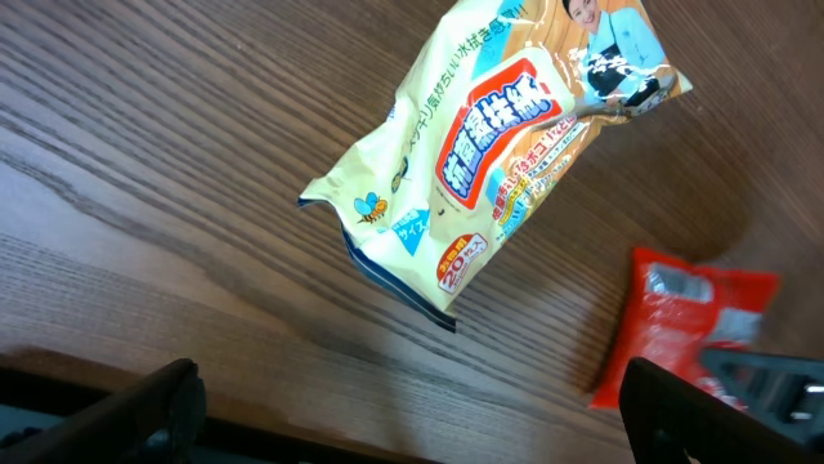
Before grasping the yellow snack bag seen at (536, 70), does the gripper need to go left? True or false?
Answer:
False
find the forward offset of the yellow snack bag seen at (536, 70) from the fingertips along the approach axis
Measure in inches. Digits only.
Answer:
5.9
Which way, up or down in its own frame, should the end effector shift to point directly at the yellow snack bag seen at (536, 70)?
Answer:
up
